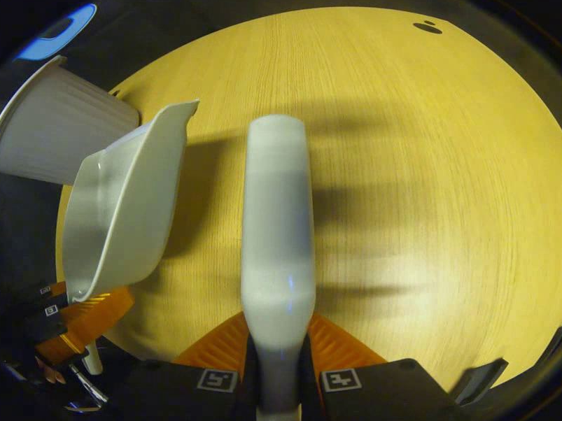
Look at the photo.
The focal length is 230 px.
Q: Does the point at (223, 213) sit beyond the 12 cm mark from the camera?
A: yes
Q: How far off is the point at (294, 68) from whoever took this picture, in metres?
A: Roughly 0.217 m.
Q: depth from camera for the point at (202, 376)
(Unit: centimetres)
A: It's 5.7 cm away.
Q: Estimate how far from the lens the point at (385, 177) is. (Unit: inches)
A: The point at (385, 177) sits about 6.6 in away.
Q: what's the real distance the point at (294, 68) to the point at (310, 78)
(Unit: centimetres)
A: My estimate is 3.2 cm.
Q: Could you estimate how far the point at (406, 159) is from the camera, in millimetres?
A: 164 mm.
